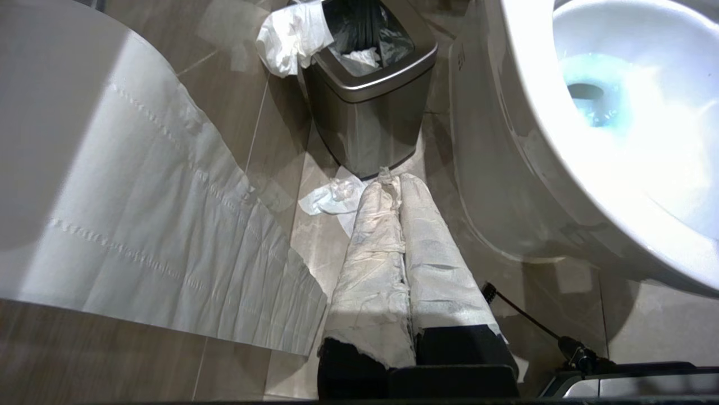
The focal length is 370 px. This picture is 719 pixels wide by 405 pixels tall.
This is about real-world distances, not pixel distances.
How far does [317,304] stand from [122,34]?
494 mm

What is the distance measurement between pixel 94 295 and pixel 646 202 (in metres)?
0.392

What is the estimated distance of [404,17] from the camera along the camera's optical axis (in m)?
0.579

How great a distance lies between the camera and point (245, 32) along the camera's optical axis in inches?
18.61

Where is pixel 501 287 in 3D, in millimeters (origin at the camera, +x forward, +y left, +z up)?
(732, -279, -162)

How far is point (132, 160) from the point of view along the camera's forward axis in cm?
14.3

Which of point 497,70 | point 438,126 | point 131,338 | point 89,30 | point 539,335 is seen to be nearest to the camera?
point 89,30

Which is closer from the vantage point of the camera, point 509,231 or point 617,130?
point 617,130

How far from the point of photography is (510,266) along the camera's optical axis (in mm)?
750

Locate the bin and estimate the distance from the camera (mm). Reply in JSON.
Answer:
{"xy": [367, 84], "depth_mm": 525}

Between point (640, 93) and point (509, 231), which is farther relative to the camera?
point (509, 231)

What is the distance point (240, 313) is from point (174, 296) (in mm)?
98

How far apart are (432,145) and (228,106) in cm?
53.3

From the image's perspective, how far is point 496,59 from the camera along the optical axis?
45.1cm

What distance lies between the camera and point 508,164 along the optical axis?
1.971ft

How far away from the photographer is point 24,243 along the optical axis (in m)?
0.110

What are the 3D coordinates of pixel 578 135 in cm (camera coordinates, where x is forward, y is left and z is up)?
(34.4, -20.5, 6.7)

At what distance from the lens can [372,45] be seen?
2.285 ft
